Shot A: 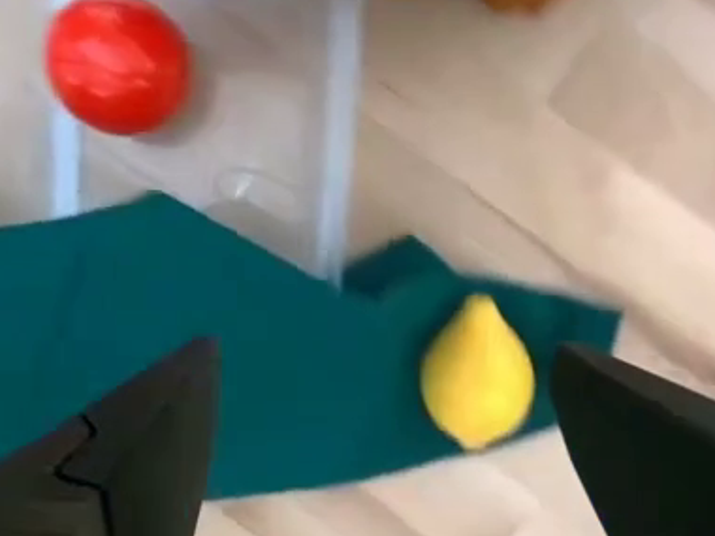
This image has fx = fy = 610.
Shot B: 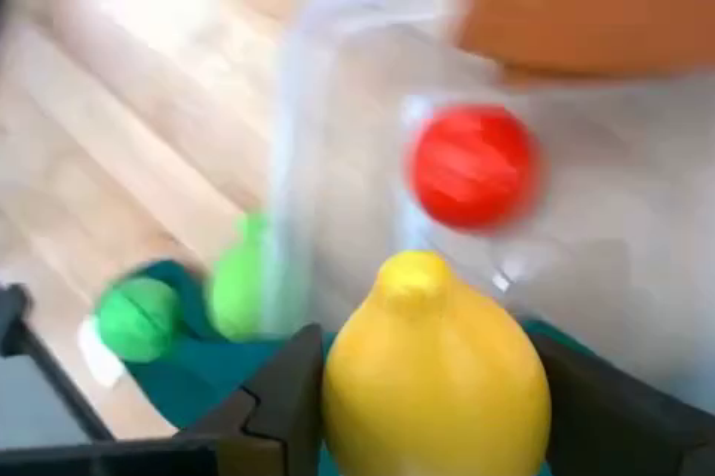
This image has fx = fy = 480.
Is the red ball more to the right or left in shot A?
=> left
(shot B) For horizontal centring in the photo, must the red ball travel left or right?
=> left
